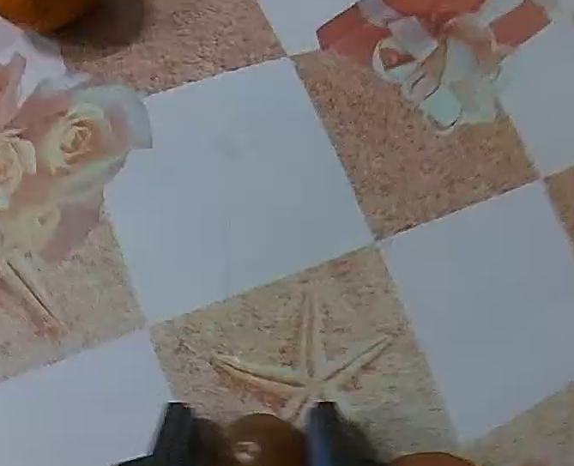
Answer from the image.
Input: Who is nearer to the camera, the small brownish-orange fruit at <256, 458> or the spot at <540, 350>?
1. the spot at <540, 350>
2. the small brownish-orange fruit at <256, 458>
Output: 2.
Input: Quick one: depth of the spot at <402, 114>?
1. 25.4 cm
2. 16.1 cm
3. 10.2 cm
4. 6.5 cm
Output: 2.
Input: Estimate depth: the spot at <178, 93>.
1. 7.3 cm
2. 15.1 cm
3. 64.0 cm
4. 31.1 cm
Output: 2.
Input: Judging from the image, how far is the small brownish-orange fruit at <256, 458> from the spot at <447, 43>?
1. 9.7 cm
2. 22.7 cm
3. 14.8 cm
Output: 3.
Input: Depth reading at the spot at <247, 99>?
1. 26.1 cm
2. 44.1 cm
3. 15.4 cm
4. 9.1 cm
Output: 3.
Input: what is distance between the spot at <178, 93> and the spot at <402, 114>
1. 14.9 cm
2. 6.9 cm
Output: 2.
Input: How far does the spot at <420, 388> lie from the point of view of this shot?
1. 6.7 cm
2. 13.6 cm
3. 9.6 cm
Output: 2.
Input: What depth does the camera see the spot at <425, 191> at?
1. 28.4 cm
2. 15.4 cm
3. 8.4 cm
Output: 2.
